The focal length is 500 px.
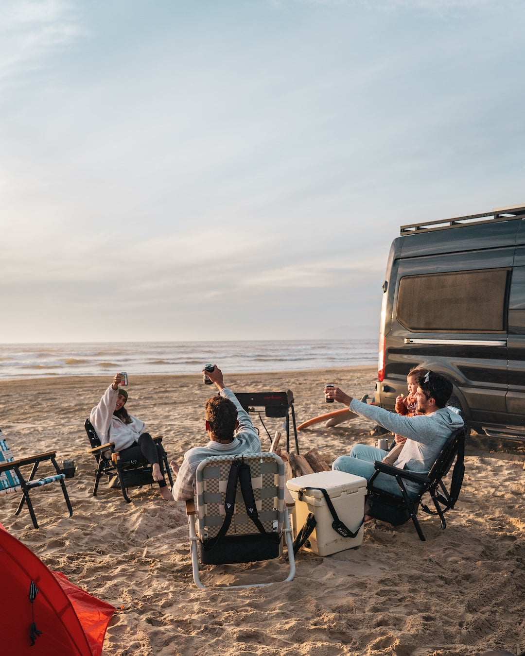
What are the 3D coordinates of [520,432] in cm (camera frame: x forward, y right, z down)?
(573, 293, 118)

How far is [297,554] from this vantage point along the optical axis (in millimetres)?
3639

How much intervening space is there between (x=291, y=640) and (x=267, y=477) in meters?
0.88

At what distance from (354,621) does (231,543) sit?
85 cm

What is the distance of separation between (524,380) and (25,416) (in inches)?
362

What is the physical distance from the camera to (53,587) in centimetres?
249

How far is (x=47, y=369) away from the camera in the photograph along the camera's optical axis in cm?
2780

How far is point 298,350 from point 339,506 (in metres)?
43.9

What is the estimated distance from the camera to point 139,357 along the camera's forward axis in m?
36.4

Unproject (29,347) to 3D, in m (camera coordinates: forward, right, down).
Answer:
(58.91, -27.17, 2.24)

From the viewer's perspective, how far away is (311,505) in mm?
3549

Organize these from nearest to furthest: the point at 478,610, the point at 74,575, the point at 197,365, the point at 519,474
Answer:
the point at 478,610 < the point at 74,575 < the point at 519,474 < the point at 197,365

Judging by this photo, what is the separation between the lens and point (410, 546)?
3752 mm

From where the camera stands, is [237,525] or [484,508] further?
[484,508]

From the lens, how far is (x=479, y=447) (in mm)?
6758

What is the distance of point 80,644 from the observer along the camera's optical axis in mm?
2463

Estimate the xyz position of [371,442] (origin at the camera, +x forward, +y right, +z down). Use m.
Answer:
(7.18, 1.55, 1.64)

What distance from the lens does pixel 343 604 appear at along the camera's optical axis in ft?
9.55

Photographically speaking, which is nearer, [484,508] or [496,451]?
[484,508]

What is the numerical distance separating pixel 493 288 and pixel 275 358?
2889 centimetres

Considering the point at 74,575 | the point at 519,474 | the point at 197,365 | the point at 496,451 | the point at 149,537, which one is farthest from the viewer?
the point at 197,365

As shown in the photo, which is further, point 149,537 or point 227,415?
point 149,537

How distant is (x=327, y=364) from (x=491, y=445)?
915 inches
